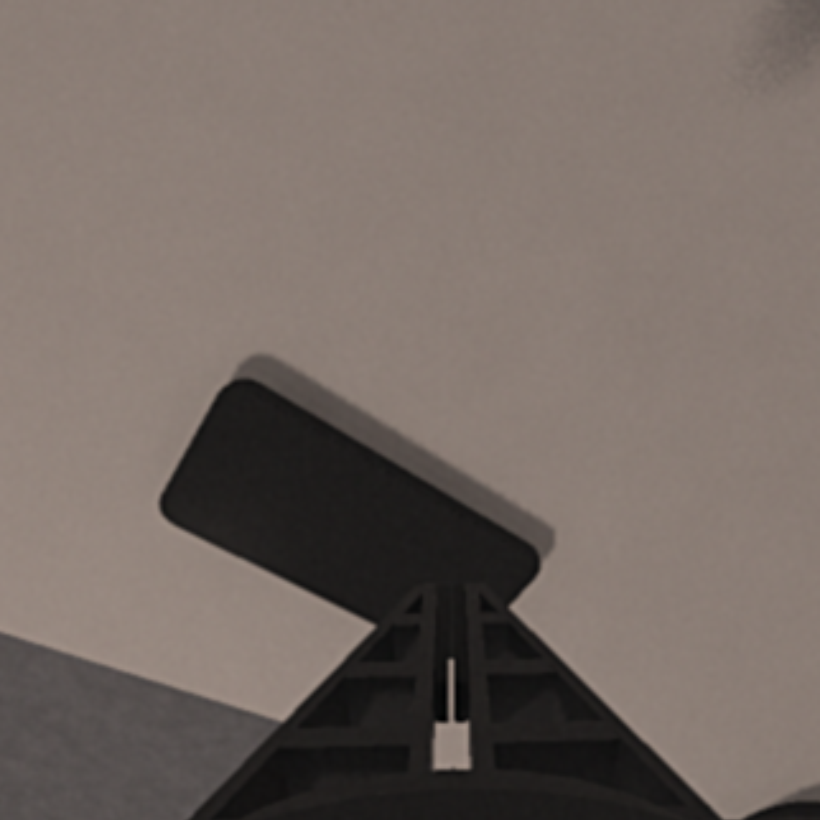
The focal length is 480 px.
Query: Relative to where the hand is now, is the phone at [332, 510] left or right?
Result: Left.
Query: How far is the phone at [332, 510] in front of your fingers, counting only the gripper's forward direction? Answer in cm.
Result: Around 8.4 centimeters.
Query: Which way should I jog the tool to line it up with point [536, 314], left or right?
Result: Right.
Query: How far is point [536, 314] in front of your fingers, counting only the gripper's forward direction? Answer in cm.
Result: Around 9.3 centimeters.
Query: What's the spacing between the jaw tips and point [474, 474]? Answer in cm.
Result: Around 9.5 centimeters.
